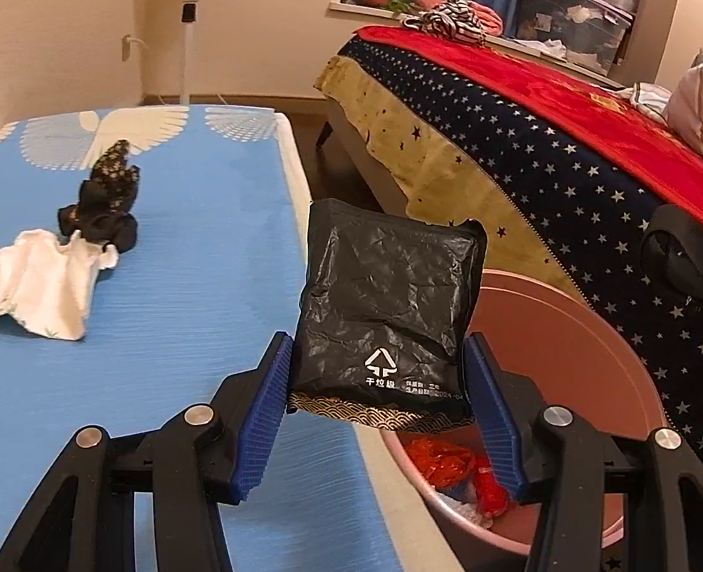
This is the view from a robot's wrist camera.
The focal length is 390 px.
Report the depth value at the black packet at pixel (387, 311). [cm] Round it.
12

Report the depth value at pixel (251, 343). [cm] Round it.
23

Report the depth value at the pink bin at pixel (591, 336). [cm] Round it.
31

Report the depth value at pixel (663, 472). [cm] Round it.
5

